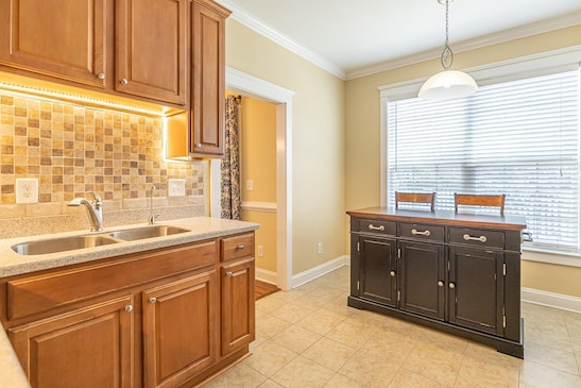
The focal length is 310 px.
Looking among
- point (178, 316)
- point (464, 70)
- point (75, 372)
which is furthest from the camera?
point (464, 70)

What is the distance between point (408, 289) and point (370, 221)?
2.09ft

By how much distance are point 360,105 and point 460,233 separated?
2427 millimetres

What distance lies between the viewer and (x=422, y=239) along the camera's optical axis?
241cm

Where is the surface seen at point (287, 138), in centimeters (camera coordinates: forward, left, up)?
(326, 3, 59)

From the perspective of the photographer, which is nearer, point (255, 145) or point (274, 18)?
point (274, 18)

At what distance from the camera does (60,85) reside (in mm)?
1557

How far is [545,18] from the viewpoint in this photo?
272cm

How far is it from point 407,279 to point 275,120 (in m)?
2.15

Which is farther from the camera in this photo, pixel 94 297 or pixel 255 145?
pixel 255 145

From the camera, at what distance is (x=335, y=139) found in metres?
4.08

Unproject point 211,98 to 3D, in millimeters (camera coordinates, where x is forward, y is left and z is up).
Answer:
(2132, 542, 667)

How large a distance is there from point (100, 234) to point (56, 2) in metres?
1.17

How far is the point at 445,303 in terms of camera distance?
2.34 m

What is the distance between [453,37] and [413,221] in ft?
7.03

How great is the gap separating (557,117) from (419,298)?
2172 mm

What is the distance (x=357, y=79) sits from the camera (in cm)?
413

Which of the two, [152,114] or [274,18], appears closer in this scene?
[152,114]

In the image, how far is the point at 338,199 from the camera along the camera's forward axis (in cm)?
418

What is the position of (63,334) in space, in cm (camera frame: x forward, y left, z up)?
(128, 91, -56)

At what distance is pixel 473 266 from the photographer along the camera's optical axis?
2187 mm

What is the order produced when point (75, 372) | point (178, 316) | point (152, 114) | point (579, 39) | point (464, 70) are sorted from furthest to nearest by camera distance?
1. point (464, 70)
2. point (579, 39)
3. point (152, 114)
4. point (178, 316)
5. point (75, 372)

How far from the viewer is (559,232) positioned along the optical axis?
280 cm
